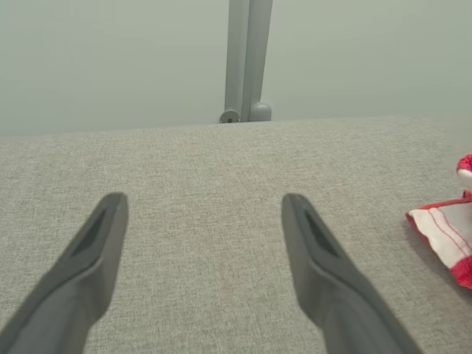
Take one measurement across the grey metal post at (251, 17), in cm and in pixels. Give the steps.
Physical size ≈ 7.1 cm
Opposite edges: (228, 16), (271, 19)
Apparent size = sqrt((271 - 228)^2 + (19 - 16)^2) = 43 px
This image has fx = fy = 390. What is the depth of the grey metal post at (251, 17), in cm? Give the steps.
Distance = focal length * physical size / apparent size = 390 * 7.1 / 43 = 64.4 cm
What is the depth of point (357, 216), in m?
0.249
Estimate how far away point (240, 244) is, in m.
0.228
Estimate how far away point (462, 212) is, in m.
0.211
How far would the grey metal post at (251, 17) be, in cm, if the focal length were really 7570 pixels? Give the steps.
Distance = focal length * physical size / apparent size = 7570 * 7.1 / 43 = 1249.9 cm
